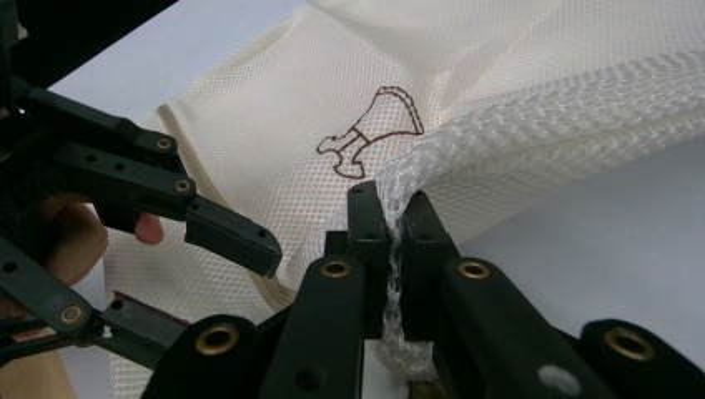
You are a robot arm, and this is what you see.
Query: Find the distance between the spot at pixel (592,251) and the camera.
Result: 0.186 metres or so.
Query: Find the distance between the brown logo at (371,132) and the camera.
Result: 0.247 metres or so.
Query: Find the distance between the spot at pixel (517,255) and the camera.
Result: 0.194 metres or so.
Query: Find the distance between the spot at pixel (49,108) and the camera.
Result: 0.147 metres or so.
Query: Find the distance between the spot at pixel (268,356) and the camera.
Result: 0.062 metres or so.
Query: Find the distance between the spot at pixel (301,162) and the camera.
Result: 0.248 metres or so.
